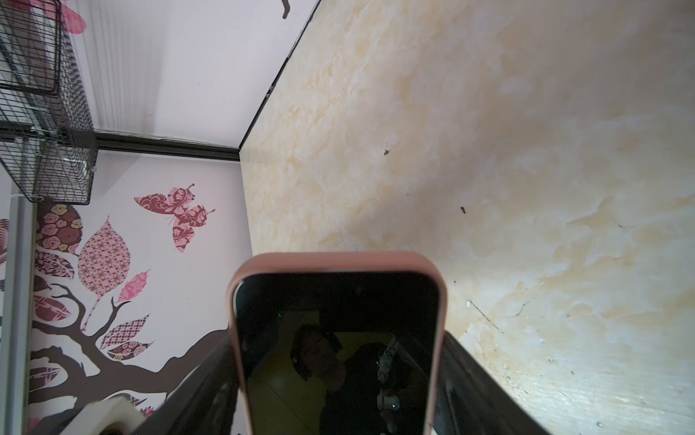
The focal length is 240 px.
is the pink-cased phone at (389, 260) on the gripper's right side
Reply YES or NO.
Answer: YES
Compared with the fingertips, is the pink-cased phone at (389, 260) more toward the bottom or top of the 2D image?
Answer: top
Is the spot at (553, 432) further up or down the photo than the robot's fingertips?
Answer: down
